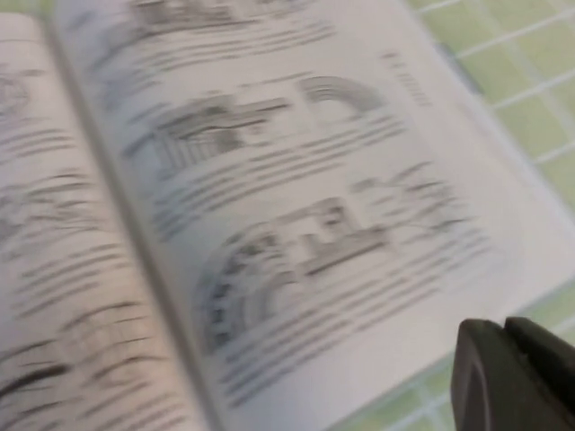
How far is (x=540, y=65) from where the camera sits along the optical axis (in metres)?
0.36

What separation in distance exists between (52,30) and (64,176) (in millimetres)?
121

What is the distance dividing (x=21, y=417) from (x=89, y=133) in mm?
146

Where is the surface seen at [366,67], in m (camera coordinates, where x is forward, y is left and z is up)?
(0.334, -0.050, 0.095)

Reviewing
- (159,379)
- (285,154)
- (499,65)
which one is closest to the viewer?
(159,379)

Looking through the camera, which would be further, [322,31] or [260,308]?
[322,31]

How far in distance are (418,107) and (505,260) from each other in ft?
0.34

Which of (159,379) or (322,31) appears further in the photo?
(322,31)

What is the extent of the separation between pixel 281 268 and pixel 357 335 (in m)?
0.04

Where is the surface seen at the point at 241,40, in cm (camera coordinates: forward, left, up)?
(32.7, 2.6, 11.0)

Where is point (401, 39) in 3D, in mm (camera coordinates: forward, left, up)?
(357, -77, 120)

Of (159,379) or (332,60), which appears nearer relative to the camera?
(159,379)

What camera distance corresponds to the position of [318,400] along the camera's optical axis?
0.22 m

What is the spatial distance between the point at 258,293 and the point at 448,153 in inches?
5.76

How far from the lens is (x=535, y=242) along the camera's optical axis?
0.964ft

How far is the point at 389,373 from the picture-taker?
0.23m

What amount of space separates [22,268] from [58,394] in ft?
0.19

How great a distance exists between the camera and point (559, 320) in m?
0.28

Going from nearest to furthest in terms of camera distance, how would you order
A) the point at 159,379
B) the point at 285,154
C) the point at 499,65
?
1. the point at 159,379
2. the point at 285,154
3. the point at 499,65

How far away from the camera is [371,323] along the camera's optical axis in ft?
0.79

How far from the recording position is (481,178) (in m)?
0.31

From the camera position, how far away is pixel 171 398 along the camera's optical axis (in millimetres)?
219

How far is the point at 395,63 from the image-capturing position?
344mm
